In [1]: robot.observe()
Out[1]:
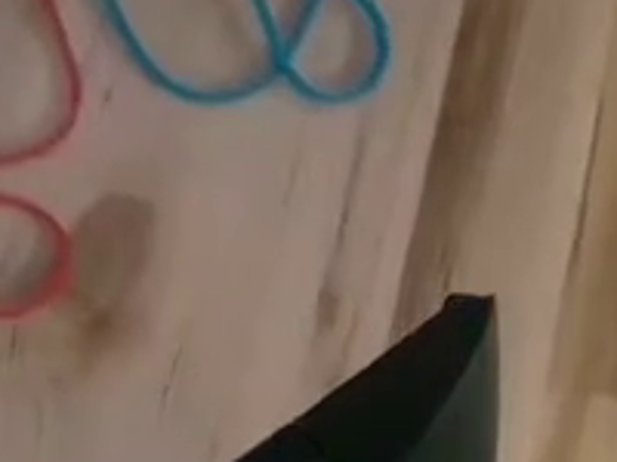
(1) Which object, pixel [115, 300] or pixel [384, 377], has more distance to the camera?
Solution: Pixel [115, 300].
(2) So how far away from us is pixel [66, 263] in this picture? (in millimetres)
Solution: 225 mm.
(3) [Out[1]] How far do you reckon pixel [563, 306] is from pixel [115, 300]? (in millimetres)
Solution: 107 mm.
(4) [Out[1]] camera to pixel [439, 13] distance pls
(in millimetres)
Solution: 248 mm.
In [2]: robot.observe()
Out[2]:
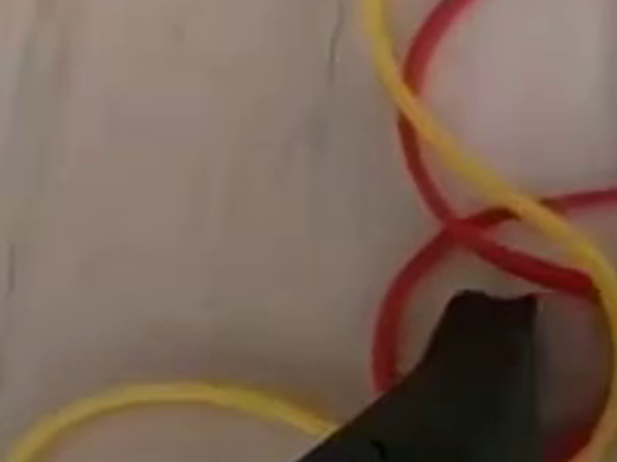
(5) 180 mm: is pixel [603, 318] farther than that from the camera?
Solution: No.
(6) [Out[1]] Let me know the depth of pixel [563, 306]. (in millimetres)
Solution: 255 mm.
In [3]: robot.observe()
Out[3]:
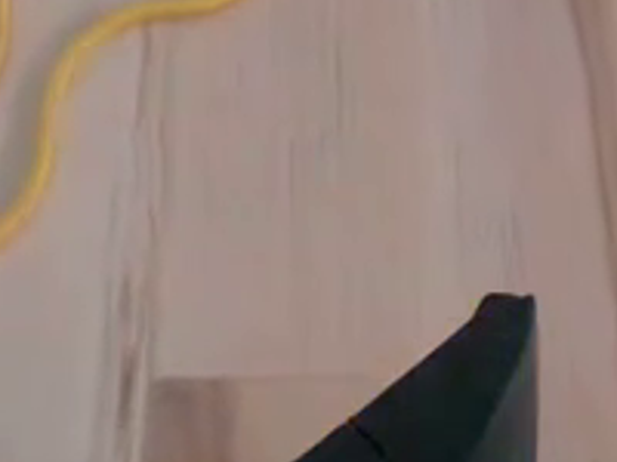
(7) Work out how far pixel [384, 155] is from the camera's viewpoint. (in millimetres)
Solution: 184 mm.
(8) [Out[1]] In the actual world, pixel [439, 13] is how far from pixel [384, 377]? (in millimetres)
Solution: 177 mm.
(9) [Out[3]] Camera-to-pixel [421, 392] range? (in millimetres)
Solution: 82 mm.
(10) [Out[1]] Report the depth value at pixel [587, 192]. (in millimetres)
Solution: 257 mm.
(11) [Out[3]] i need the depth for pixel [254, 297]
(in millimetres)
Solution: 172 mm.
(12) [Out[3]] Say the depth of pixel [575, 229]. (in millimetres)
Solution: 187 mm.
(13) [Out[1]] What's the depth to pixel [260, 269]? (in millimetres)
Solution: 235 mm.
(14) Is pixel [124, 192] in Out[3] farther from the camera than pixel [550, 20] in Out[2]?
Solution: Yes.
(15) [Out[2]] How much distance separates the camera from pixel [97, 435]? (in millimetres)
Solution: 118 mm.
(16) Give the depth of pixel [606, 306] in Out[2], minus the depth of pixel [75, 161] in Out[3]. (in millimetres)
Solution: -70 mm.
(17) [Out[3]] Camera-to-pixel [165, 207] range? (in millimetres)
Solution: 174 mm.
